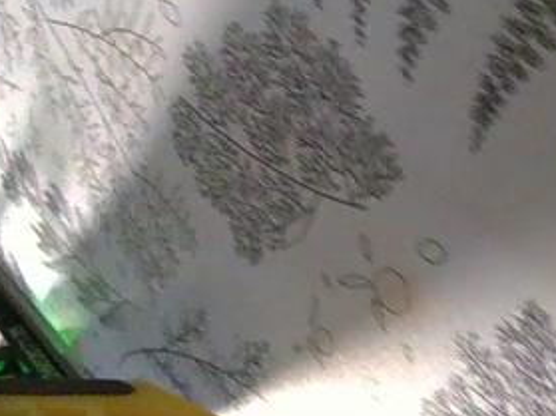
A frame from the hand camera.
Estimate the depth separation of pixel (130, 341) relative to pixel (232, 130). I need it in cm. Use a full sentence. -> Along the optical axis, pixel (130, 341) is offset behind pixel (232, 130) by 6.6 centimeters.
Which one is more distant from the lens: pixel (487, 132) or pixel (274, 287)? Use a full sentence. -> Comparing pixel (274, 287) and pixel (487, 132), the more distant object is pixel (274, 287).
What depth does the camera see pixel (505, 168) at? I need it in cm. Use a full sentence. -> The camera is separated from pixel (505, 168) by 11.9 centimeters.
Pixel (224, 100): more than 32 centimeters from the lens or not? Write 1 for yes and 0 for no. -> 0
